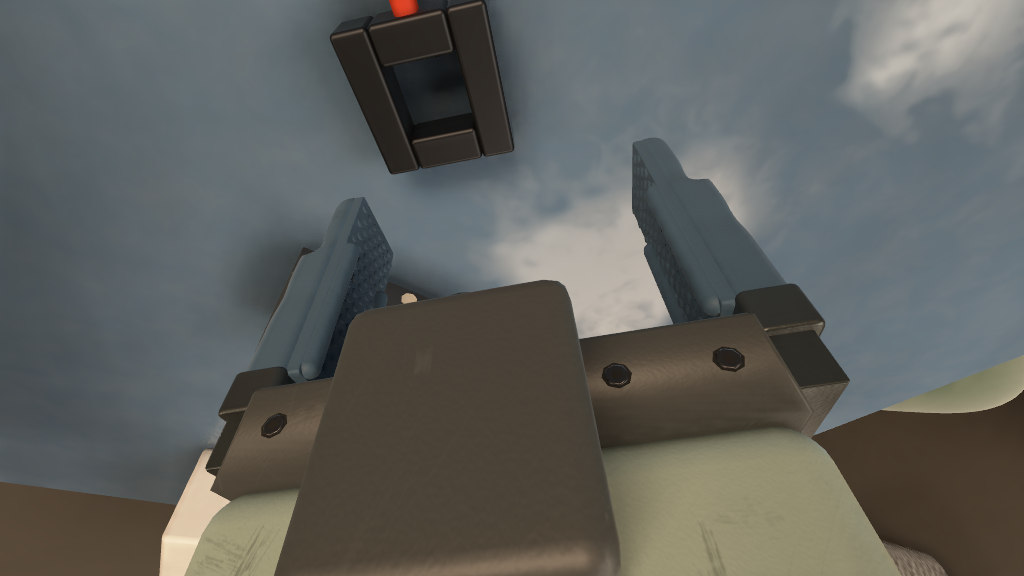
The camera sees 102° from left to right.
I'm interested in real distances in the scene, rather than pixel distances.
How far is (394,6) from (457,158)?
92 millimetres

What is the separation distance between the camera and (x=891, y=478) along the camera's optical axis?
1.490m

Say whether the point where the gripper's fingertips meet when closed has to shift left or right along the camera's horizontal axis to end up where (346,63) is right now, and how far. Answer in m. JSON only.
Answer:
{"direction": "left", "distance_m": 0.092}

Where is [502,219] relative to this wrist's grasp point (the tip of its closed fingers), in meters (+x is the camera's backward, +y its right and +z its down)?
(-0.205, -0.004, -0.027)

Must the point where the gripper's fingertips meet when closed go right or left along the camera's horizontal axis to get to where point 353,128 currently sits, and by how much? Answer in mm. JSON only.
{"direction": "left", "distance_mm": 109}

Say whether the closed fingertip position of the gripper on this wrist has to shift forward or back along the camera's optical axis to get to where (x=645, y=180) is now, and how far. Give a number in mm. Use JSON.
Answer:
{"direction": "back", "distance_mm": 24}

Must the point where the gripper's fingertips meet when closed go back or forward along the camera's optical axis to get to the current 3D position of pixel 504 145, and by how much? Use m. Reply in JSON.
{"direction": "forward", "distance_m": 0.126}

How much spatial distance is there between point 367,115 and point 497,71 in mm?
86

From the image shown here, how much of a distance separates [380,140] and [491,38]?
9.5cm

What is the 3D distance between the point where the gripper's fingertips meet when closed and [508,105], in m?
0.165

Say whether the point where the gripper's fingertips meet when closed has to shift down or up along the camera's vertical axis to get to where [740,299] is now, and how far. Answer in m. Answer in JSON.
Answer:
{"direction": "down", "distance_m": 0.034}

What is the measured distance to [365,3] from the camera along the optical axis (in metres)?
0.245

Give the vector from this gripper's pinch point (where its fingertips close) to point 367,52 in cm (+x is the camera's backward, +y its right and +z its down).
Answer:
(-8.3, -7.8, -10.2)

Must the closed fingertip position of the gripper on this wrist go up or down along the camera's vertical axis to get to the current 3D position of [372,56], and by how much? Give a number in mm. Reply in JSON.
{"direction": "up", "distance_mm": 101}

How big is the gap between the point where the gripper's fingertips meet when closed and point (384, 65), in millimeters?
149

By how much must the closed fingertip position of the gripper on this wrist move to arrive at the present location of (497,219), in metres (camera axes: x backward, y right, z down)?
(-0.205, -0.009, -0.027)

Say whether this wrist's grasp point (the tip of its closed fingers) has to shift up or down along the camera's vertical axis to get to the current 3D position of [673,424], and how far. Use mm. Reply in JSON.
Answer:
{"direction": "down", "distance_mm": 52}

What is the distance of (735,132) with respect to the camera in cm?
31.0

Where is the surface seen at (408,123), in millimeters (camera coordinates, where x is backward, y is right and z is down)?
(-282, -70, -111)

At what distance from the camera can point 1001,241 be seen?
1.311 ft
